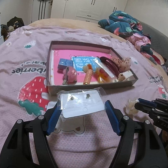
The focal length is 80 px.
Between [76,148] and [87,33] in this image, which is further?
[87,33]

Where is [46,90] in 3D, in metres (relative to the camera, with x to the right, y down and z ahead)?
(-0.092, 0.016, 0.179)

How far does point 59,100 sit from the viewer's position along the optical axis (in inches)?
4.37

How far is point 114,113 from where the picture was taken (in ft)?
0.275

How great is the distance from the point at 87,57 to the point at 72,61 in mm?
95

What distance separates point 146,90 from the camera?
0.903 feet

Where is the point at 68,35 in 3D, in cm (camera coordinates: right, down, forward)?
(-8.6, -27.6, 39.1)

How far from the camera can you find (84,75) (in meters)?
0.237

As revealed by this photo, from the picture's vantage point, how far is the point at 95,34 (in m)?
0.548

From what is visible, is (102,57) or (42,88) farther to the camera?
(102,57)

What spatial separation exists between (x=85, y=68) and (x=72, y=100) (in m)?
0.152

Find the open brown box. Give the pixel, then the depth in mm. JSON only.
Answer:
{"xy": [80, 43], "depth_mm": 319}

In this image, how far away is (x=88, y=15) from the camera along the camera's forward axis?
1.803m

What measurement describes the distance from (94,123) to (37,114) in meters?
0.118

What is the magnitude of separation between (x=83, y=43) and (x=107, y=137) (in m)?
0.355

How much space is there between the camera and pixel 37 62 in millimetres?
218

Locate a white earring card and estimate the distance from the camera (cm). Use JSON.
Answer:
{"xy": [82, 103], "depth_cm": 11.5}

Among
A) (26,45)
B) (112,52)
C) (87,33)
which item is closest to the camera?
(26,45)

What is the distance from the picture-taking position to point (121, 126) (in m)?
0.065

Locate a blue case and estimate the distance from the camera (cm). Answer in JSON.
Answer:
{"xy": [64, 63], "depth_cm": 21.4}
